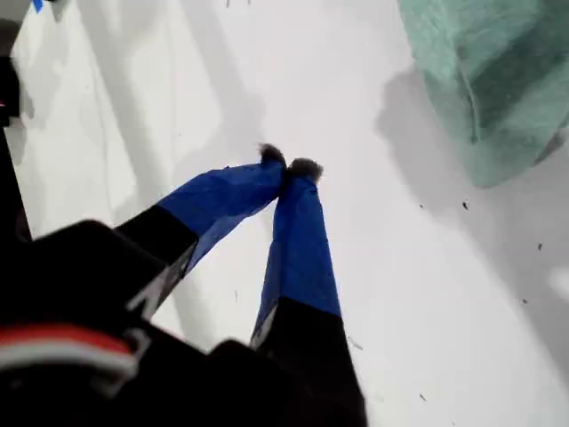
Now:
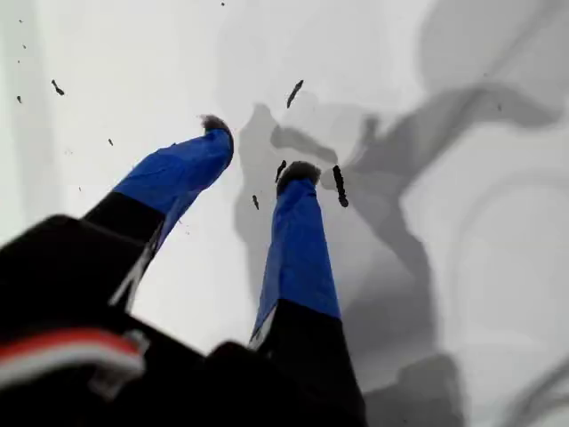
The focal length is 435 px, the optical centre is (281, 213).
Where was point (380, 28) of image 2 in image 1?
out of view
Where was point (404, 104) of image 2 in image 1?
out of view
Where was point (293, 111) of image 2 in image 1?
out of view
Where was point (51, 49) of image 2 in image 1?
[358, 322]
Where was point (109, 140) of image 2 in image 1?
[423, 396]
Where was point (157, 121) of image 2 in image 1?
[474, 388]
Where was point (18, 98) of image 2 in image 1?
hidden
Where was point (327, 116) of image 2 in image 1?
out of view
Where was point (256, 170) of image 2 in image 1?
out of view
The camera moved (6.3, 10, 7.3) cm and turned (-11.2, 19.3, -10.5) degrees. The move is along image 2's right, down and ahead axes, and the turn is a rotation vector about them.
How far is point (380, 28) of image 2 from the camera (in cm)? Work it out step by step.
Same point in image 1: out of view, so can't triangulate
Estimated depth ≈ 15.0 cm
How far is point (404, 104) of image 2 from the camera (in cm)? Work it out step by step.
Same point in image 1: out of view, so can't triangulate
Estimated depth ≈ 15.3 cm
